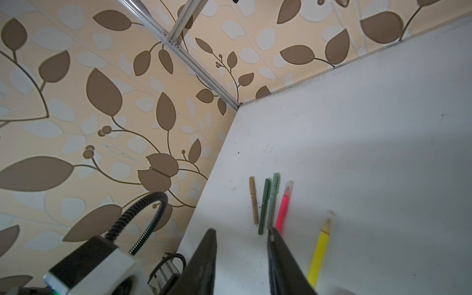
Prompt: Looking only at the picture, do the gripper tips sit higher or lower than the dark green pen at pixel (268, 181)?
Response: Lower

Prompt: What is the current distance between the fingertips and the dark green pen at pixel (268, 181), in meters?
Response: 0.385 meters

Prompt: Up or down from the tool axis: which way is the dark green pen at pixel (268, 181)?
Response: Down

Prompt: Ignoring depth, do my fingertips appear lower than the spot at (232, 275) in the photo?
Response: No

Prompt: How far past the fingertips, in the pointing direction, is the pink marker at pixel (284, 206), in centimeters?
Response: 22.7 centimeters

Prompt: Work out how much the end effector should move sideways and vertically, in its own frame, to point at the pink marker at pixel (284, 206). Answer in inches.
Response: Right 4.1 inches / down 8.5 inches

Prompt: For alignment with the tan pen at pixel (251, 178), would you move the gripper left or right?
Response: Right

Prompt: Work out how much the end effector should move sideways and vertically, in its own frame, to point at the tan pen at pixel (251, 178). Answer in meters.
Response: Right 0.036 meters / down 0.244 meters

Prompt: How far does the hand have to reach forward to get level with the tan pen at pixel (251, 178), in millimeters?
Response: 361 millimeters

